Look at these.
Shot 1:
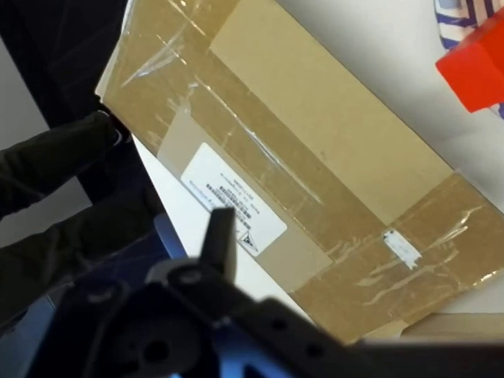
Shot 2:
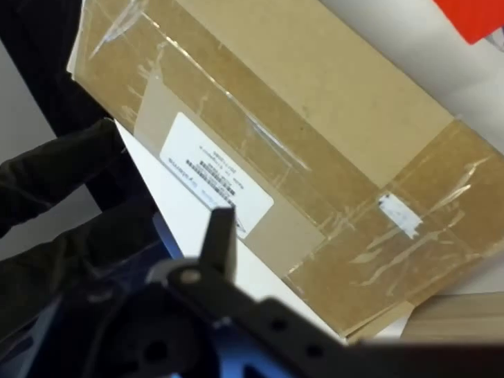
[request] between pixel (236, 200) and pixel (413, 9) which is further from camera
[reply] pixel (236, 200)
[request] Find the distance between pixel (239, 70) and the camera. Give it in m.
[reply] around 0.25 m
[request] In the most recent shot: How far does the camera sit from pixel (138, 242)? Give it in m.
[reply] around 1.30 m
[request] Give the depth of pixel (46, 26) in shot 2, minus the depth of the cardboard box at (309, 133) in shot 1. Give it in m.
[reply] 1.30 m
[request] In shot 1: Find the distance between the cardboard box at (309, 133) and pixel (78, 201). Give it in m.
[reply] around 1.50 m
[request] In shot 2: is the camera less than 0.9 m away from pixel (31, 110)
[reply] no
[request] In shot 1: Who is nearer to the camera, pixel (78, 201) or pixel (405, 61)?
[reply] pixel (405, 61)
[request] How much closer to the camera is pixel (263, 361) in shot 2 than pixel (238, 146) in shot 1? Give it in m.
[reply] 0.22 m
